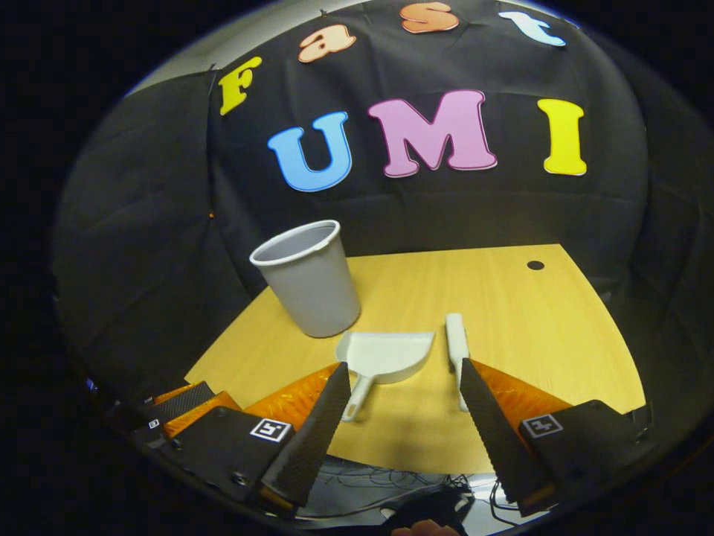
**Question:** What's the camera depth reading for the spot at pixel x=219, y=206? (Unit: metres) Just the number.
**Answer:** 0.788

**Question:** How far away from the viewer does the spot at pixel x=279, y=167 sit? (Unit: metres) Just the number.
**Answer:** 0.654

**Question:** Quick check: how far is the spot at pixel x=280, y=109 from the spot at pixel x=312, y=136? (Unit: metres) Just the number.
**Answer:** 0.159

